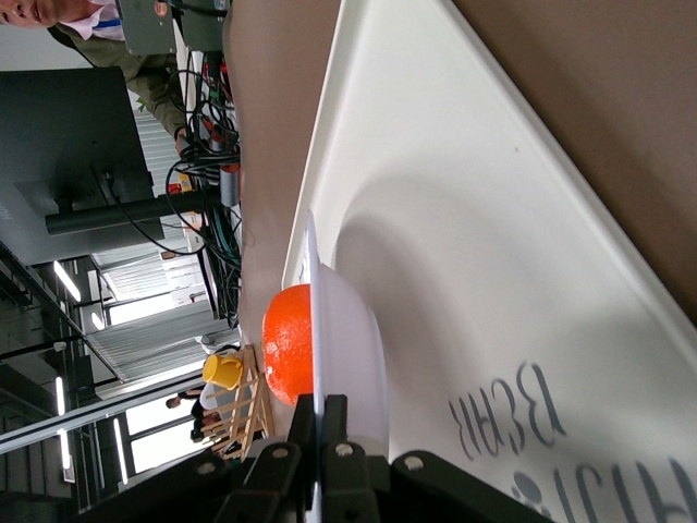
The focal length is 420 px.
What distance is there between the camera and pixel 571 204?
12.3 centimetres

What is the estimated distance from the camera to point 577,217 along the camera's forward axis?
4.80 inches

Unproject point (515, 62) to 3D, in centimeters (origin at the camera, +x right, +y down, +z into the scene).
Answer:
(5.3, -6.5, 13.5)

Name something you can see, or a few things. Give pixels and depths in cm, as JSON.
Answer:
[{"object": "tray", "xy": [480, 272], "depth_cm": 17.1}, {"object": "orange", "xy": [289, 342], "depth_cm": 21.2}, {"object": "plate", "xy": [354, 328], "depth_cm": 18.1}]

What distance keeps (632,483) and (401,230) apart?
14.0 centimetres

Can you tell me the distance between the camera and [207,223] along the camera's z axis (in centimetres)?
92.4

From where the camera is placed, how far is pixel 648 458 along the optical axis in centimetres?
12.2

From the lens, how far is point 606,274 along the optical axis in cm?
11.9

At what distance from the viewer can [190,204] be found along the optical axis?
0.888 meters

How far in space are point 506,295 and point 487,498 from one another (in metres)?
0.082

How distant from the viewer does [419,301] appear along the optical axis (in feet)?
0.727

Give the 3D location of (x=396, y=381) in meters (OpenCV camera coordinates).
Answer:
(0.030, 0.077, 0.273)

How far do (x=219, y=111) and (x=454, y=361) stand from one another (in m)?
0.574

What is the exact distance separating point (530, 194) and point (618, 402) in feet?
0.227

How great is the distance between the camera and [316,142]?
279 mm

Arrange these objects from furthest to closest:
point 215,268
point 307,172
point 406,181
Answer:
point 215,268 → point 307,172 → point 406,181

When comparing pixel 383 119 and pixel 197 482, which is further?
pixel 383 119

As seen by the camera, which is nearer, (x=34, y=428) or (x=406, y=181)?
(x=406, y=181)
